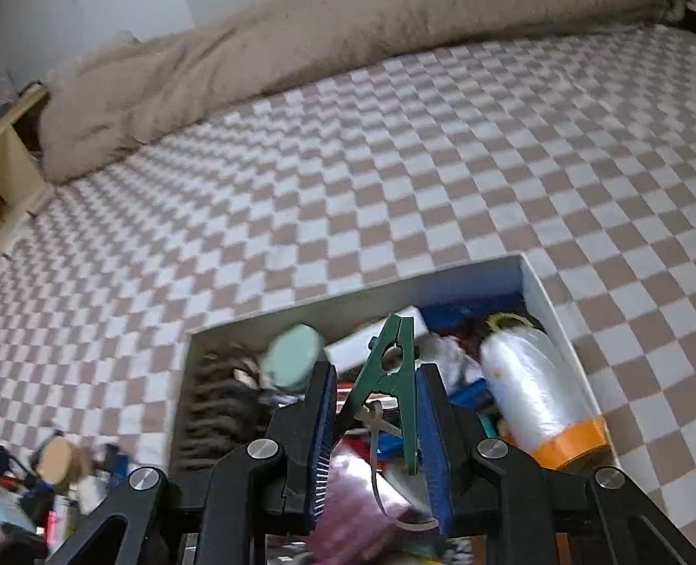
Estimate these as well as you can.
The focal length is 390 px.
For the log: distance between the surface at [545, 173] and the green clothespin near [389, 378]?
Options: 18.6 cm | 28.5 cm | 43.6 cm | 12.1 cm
43.6 cm
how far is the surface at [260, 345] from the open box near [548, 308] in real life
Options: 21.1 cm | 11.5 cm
21.1 cm
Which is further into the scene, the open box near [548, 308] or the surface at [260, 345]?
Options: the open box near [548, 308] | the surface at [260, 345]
the surface at [260, 345]
